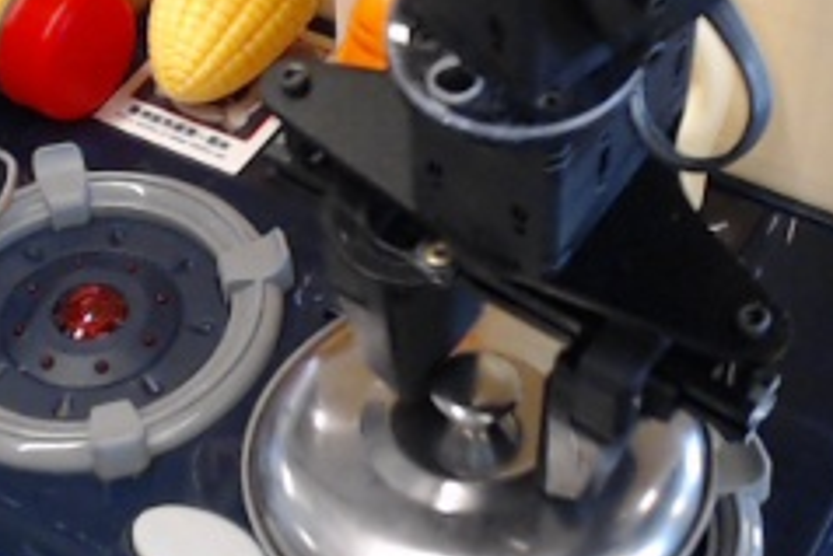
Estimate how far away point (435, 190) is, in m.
0.348
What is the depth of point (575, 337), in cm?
36.9
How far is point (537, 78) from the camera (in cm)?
30.6
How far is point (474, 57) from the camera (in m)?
0.312
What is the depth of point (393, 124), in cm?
36.7
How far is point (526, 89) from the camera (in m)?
0.307
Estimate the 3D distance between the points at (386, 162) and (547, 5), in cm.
7.5
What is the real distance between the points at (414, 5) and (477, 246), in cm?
5.1
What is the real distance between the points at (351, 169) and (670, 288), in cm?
5.9
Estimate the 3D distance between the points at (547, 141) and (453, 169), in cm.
3.0
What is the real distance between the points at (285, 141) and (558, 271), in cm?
6.4
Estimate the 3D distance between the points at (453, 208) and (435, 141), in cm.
1.6
